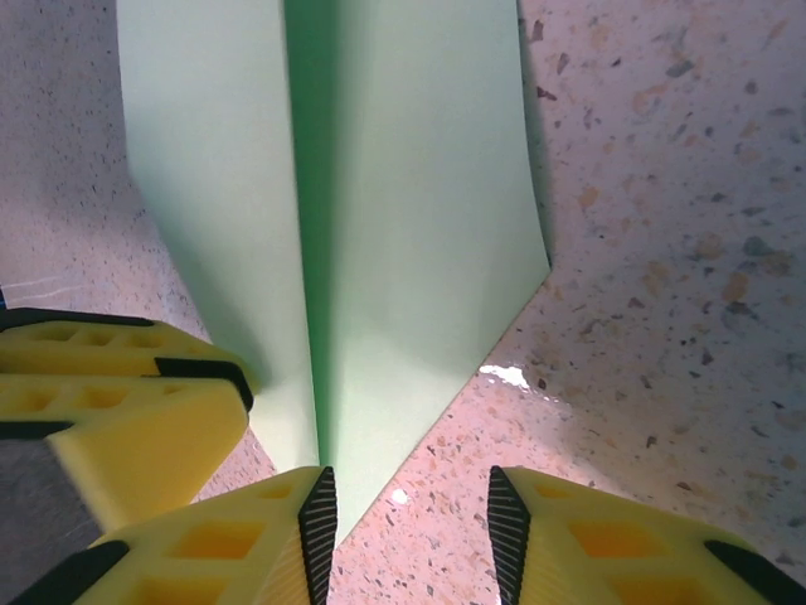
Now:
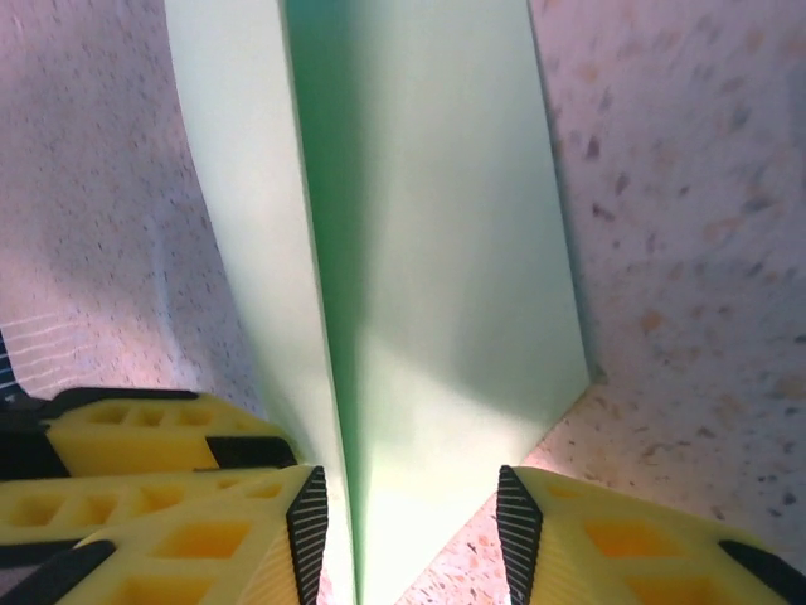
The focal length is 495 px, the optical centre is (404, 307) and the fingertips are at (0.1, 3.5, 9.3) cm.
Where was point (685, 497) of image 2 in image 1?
[619, 371]
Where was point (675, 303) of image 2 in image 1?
[608, 176]
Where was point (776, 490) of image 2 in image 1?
[695, 352]
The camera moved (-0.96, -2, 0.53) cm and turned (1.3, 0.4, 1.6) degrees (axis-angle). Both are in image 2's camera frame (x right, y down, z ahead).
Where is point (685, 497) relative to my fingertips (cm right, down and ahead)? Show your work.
Match in image 1: (619, 371)
Lens distortion: small
Without the rotation = (619, 371) rotated by (-1.3, -0.4, -1.6) degrees = (617, 376)
Parallax in y = 376 - 497 = -121 px
Pixels from centre = 376 - 307 = 69 px
Depth = (focal length × move down - pixels from centre × move ahead) / parallax = (495 × (-2) - 69 × 0.53) / (-121) = (-990 - 36.57) / (-121) = -1026.57 / (-121) = 8.5 cm
Right of the camera = (x - centre x) × depth / focal length = (685 - 404) × 8.5 / 495 = 4.8 cm
Down from the camera = (y - centre y) × depth / focal length = (497 - 307) × 8.5 / 495 = 3.3 cm
Offset = (right, down, depth) - fingertips = (4.8, 3.3, 8.5) - (0.1, 3.5, 9.3) = (4.7, -0.2, -0.8) cm
If I closed now, would that point be between the fingertips? maybe
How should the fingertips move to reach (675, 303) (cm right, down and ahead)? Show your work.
Match in image 1: (608, 176)
Lens distortion: small
Without the rotation = (608, 176) rotated by (-1.3, -0.4, -1.6) degrees = (599, 183)
Parallax in y = 183 - 303 = -120 px
Pixels from centre = 183 - 307 = -124 px
Depth = (focal length × move down - pixels from centre × move ahead) / parallax = (495 × (-2) - (-124) × 0.53) / (-120) = (-990 - (-65.72)) / (-120) = -924.28 / (-120) = 7.7 cm
Right of the camera = (x - centre x) × depth / focal length = (675 - 404) × 7.7 / 495 = 4.2 cm
Down from the camera = (y - centre y) × depth / focal length = (303 - 307) × 7.7 / 495 = -0.1 cm
Offset = (right, down, depth) - fingertips = (4.2, -0.1, 7.7) - (0.1, 3.5, 9.3) = (4.1, -3.6, -1.6) cm
If I closed now, would that point be between the fingertips? no
